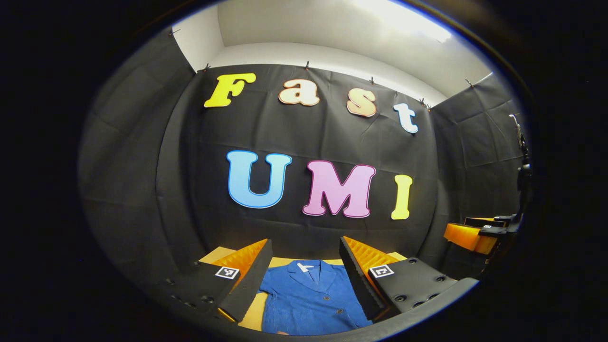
If I'm looking through this camera, how far away is the spot at (238, 96)? Round it. Reply in plain English.
Answer:
That's 72 centimetres.
I'm checking: the spot at (379, 71) further than 200 centimetres from the camera?
Answer:
No
Guess how far the spot at (340, 170) is from the lens. Round it. Reply in plain English.
Answer:
Roughly 74 centimetres from the viewpoint.
distance camera the spot at (402, 249)
Round it. Reply in plain English.
Answer:
About 76 centimetres.
What's the distance to the spot at (319, 197) from the camera position? Round it. Reply in plain English.
Answer:
Its depth is about 74 centimetres.
Any idea how far the spot at (283, 144) is from the spot at (340, 170)? Round it. Reply in plain English.
Answer:
Estimated: 32 centimetres.
what is distance of the spot at (283, 144) to the camera
Round it. Reply in plain English.
Answer:
73 centimetres.
